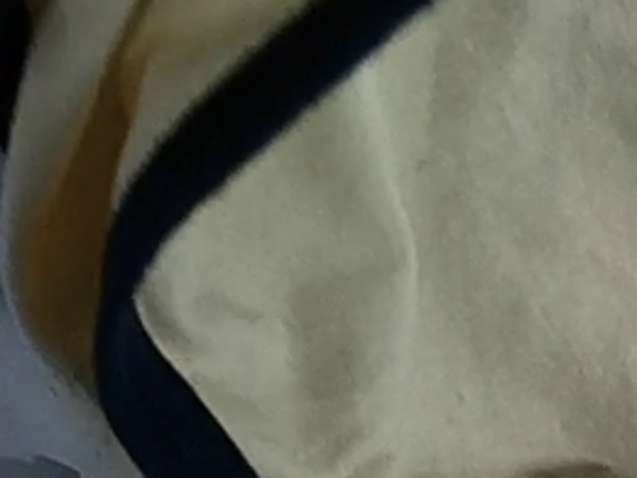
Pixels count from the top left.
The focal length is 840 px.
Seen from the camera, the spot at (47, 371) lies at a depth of 9.8 cm.
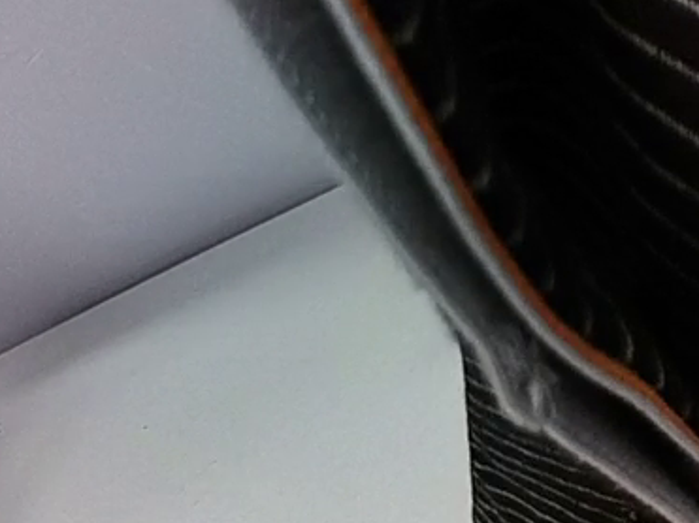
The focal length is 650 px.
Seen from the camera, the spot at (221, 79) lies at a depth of 45.6 cm.
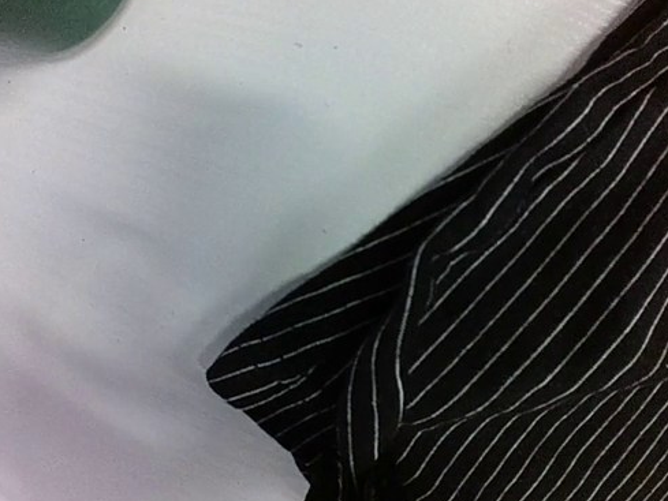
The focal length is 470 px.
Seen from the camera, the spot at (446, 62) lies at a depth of 8.9 cm.
